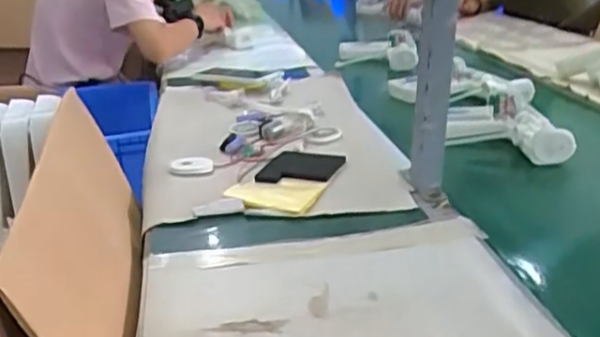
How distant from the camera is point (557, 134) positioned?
849 millimetres

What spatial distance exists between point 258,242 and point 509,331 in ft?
0.89

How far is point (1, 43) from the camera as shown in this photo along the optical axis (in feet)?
6.15

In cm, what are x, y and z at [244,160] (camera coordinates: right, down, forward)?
(-7.7, -1.1, 88.1)

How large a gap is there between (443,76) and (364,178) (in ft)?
0.55

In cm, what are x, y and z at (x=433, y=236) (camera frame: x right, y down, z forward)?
(13.7, 7.0, 65.2)

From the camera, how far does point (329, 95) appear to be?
1089 mm

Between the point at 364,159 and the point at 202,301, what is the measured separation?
14.55 inches

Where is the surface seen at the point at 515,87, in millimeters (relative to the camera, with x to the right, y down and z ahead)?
(364, -137, 1077)

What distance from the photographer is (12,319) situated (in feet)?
1.21

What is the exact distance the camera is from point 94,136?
75.4 cm

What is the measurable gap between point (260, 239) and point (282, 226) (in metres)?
0.04

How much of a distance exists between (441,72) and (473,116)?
0.28 meters

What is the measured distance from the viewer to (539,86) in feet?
3.93

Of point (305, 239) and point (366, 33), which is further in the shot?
point (366, 33)

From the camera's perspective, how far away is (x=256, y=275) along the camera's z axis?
0.60 metres

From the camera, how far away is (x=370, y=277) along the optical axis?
0.59 metres

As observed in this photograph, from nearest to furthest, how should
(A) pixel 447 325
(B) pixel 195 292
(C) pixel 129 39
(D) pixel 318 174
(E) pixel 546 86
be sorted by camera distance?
(A) pixel 447 325 < (B) pixel 195 292 < (D) pixel 318 174 < (E) pixel 546 86 < (C) pixel 129 39

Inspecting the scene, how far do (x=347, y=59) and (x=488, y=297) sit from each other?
1.01 meters

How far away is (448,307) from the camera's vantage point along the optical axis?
1.741ft

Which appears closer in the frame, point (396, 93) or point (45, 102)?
point (45, 102)

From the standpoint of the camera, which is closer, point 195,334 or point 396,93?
point 195,334

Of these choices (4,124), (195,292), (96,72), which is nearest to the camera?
(195,292)
